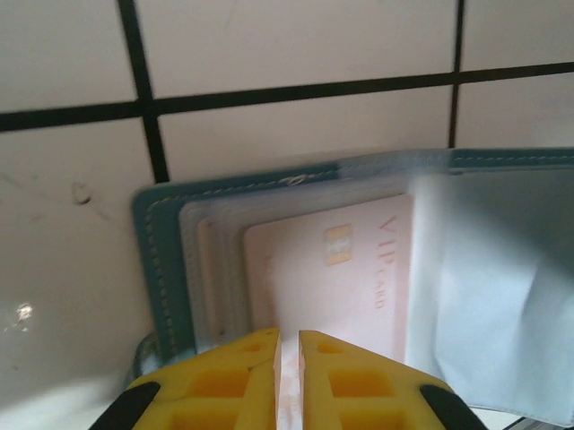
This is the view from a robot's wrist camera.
which one is more distant point (314, 55) or point (494, 34) Point (494, 34).
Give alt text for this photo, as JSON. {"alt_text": "A gripper over an open teal holder with a pale card inside, lying on white tiles"}
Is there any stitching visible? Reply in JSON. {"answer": "yes"}
Estimate how far from the lens the pink card at pixel (331, 269) is. 10.0 centimetres.
Order point (15, 36) and point (224, 287) by distance to the camera: which is closest? Point (15, 36).
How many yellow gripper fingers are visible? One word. Two
Give me the direct distance from point (15, 36) to the pink card at pixel (331, 269). 8.8 centimetres.
